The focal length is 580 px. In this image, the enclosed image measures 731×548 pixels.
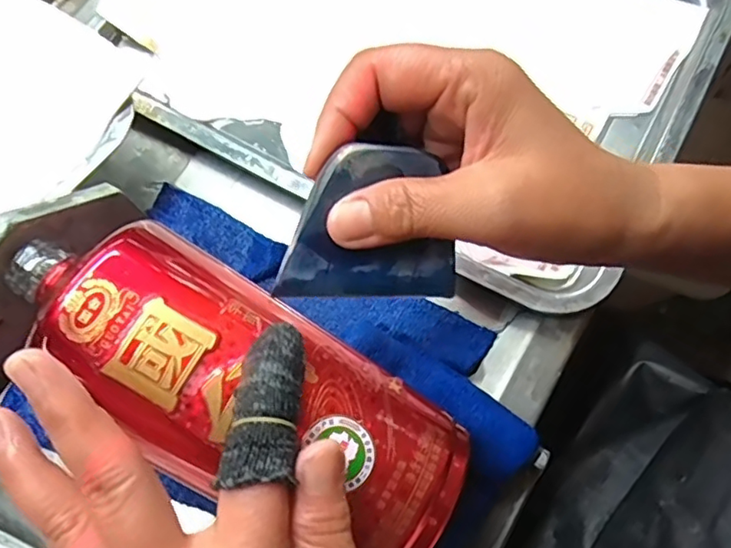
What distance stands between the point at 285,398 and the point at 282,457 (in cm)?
1.9

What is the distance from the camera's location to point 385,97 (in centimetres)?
20.5

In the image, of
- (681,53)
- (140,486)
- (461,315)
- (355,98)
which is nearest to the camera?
(140,486)

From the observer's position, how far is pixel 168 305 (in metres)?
0.211

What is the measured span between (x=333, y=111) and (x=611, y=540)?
0.231 m

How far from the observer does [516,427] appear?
278 millimetres

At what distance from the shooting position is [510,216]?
0.626 feet

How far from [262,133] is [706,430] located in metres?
0.299

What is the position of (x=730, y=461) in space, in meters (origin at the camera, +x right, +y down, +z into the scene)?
(0.146, 0.075, 0.234)

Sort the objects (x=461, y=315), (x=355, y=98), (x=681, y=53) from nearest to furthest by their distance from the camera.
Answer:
(x=355, y=98) < (x=461, y=315) < (x=681, y=53)

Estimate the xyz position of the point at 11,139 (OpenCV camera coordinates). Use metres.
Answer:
(-0.212, -0.081, 0.349)

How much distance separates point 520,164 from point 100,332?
0.156 metres

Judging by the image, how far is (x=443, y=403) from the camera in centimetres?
28.0

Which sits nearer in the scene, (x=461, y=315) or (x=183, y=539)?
(x=183, y=539)

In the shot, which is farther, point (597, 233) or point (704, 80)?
point (704, 80)

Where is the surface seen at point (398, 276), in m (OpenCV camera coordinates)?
(0.013, 0.001, 0.233)

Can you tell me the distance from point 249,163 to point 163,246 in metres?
0.132

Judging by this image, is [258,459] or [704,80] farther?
[704,80]

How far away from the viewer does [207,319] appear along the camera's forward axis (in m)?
0.215

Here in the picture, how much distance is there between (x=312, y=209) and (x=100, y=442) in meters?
0.101

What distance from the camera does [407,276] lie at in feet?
0.770

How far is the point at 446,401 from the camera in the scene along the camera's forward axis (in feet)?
0.920

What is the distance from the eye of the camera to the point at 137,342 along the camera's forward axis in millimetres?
206
